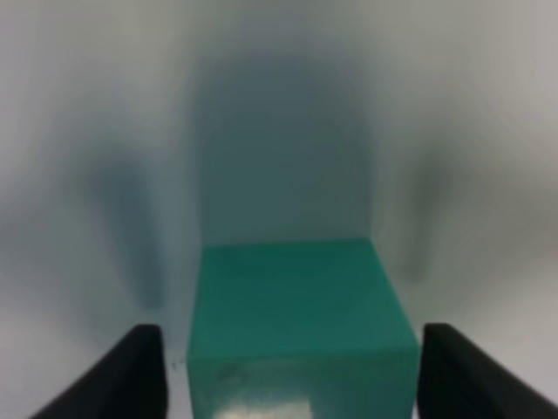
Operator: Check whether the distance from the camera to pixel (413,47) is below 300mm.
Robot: yes
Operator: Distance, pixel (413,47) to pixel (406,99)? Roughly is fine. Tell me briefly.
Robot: 13mm or so.
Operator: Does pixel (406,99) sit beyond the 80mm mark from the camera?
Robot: yes
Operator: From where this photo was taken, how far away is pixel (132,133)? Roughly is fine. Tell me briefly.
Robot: Roughly 138mm.
